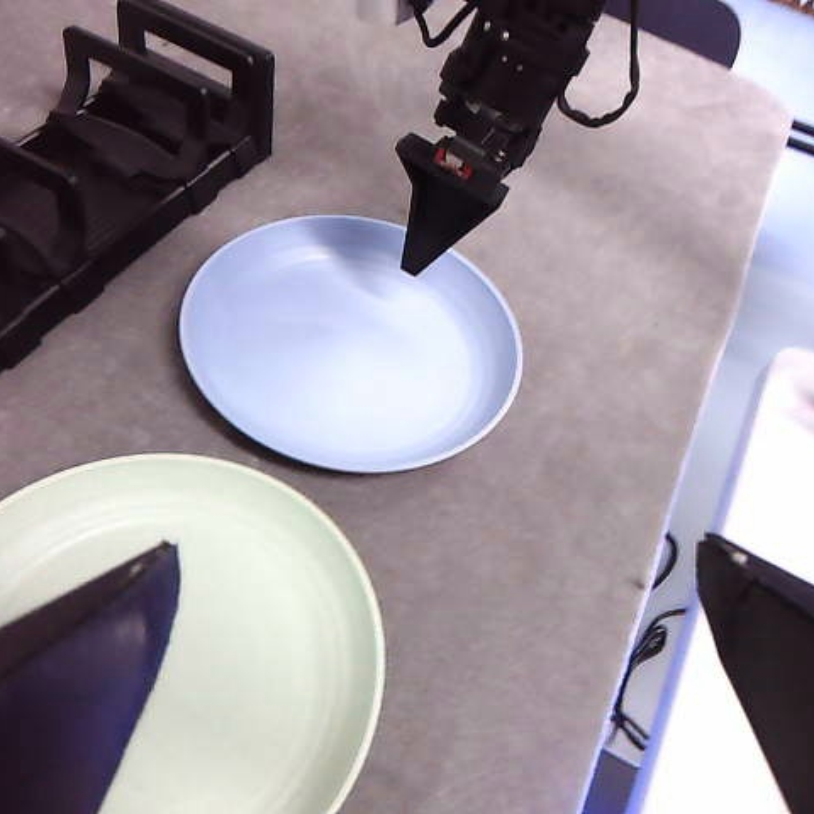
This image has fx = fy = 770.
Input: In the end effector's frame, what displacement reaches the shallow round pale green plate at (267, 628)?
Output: Go 7.9cm left, 14.7cm down and 18.1cm forward.
